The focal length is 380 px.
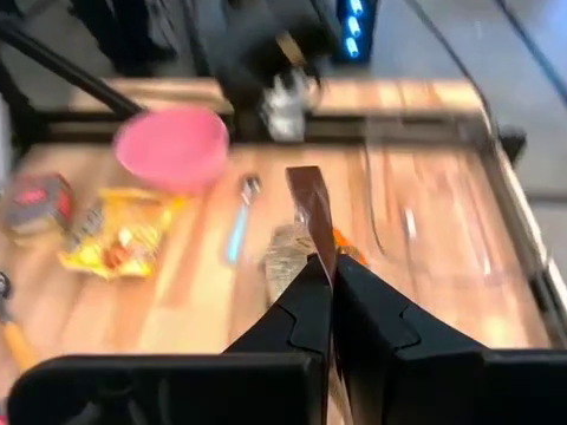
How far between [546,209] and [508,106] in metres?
0.74

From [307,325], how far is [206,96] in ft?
2.28

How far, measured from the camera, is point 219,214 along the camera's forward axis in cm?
54.0

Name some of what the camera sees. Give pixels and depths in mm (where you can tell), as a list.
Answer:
- packet [310,213]
- pink bowl [171,149]: 585 mm

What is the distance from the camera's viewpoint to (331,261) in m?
0.10

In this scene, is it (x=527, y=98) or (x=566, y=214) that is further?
(x=527, y=98)

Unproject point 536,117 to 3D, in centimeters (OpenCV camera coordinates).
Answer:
(134.6, -50.5, 196.7)

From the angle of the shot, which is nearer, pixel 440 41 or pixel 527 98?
pixel 527 98

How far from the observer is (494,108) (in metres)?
2.03

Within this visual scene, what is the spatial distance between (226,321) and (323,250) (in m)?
0.37

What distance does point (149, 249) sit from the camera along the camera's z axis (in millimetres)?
467

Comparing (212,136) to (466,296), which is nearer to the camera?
(466,296)

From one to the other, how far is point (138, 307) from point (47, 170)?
309 millimetres

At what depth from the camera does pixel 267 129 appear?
0.61 m

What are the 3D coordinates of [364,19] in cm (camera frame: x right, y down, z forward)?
(43.3, -103.2, 202.8)

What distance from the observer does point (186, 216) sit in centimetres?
54.0

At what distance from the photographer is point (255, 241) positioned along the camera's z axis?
1.662 ft

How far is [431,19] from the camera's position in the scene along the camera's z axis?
2725 mm
